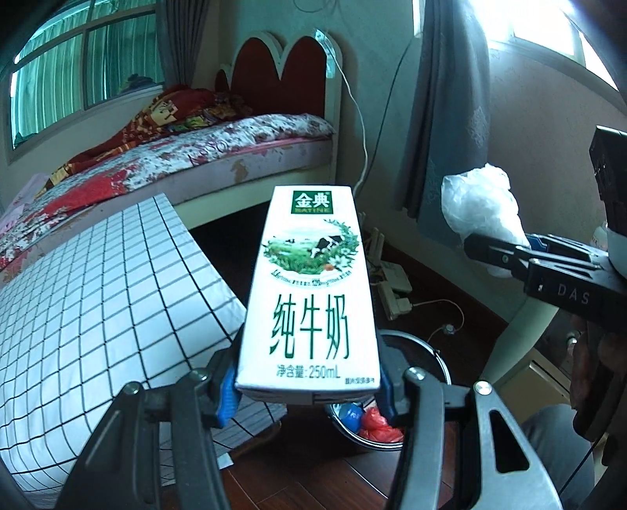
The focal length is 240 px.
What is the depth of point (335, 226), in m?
0.127
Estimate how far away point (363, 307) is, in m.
0.094
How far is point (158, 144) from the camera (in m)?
0.832
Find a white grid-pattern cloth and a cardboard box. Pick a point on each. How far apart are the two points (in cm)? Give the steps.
White grid-pattern cloth: at (127, 301), depth ≈ 24.0 cm
Cardboard box: at (310, 339), depth ≈ 8.6 cm
Gap across the image ≈ 22.8 cm
Depth gap = 24.0 − 8.6 = 15.4 cm
Total distance = √(gap across the image² + depth gap²) = √(22.8² + 15.4²) = 27.5 cm
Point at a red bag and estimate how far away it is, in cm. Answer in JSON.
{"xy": [375, 429], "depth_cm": 39.0}
